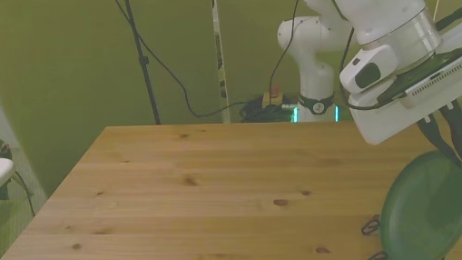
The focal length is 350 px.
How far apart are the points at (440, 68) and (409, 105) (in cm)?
5.7
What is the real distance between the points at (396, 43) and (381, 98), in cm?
7.5
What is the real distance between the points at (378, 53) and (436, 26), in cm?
7.5
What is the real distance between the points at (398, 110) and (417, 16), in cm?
11.5
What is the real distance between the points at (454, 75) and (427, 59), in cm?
4.6
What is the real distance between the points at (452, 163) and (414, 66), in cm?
15.6
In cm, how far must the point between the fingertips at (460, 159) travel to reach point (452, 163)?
2.0
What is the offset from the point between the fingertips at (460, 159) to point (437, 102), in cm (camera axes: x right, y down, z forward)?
-5.6, -7.4, -4.6
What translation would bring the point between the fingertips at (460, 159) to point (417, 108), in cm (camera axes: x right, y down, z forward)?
-8.0, -6.7, -4.2
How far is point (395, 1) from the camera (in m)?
0.389
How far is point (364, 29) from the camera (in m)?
0.416
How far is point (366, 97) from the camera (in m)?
0.441
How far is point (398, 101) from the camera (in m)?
0.450
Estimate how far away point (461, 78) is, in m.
0.437
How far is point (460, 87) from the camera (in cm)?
44.1
